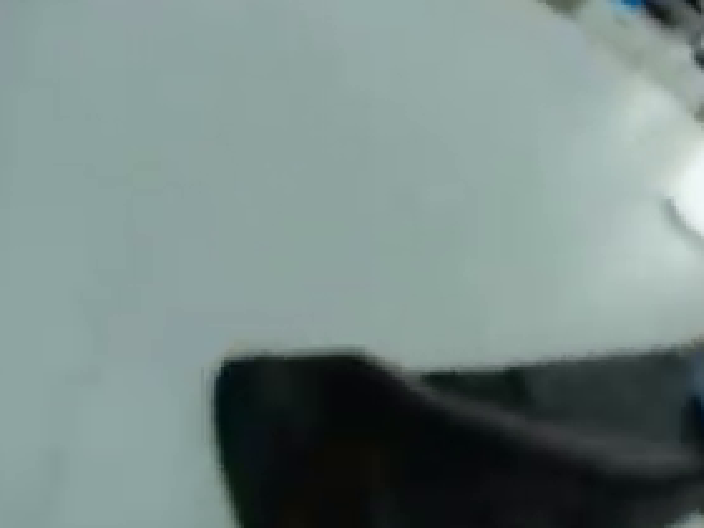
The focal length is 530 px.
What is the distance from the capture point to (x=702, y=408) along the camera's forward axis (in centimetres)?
30.8

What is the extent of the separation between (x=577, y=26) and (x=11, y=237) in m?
1.006

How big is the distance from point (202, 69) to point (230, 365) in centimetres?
19.3

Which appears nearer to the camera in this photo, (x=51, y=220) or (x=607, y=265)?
(x=51, y=220)

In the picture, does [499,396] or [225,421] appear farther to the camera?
[499,396]

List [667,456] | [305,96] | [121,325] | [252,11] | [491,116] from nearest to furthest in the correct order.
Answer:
[121,325] < [667,456] < [305,96] < [252,11] < [491,116]

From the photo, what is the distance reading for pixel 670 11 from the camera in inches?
127.09

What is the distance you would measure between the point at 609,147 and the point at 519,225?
284 millimetres

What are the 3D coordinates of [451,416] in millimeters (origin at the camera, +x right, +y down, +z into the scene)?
(40, 62, 211)

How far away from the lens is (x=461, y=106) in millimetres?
412

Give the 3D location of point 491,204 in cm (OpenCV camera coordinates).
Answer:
(9.0, -4.0, 34.0)

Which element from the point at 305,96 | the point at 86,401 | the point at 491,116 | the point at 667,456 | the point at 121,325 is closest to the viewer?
the point at 86,401

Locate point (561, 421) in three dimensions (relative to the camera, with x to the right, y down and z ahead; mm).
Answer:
(103, 76, 240)

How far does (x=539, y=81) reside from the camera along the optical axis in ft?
1.819

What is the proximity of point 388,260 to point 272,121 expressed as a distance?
0.344ft

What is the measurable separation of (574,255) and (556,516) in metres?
0.202

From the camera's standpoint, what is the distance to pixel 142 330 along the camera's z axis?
0.611 feet

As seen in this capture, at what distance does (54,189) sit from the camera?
0.672 feet

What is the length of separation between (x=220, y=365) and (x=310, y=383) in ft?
0.114

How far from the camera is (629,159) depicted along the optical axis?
1.802 feet

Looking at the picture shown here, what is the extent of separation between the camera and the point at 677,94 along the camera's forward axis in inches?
84.39

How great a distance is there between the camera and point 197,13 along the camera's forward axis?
335mm

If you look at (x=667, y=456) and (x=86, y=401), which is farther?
(x=667, y=456)
